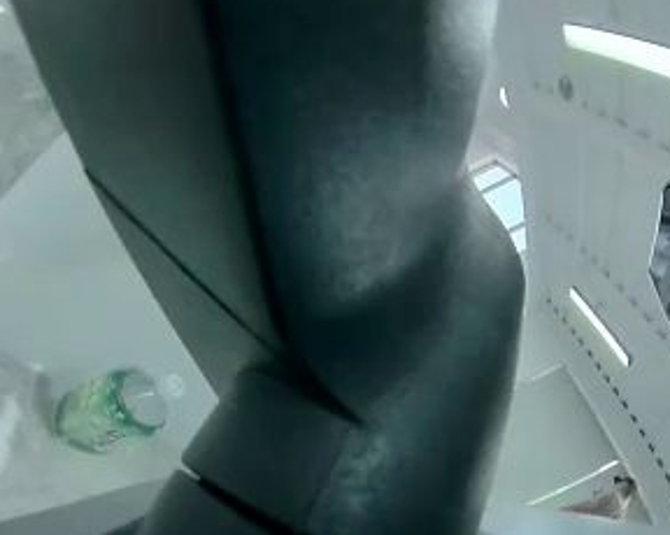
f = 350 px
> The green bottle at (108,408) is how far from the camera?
approximately 0.36 m
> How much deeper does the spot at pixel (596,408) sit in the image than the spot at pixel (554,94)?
approximately 1.07 m
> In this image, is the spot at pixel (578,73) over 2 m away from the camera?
yep
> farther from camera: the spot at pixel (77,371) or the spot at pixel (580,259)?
the spot at pixel (580,259)
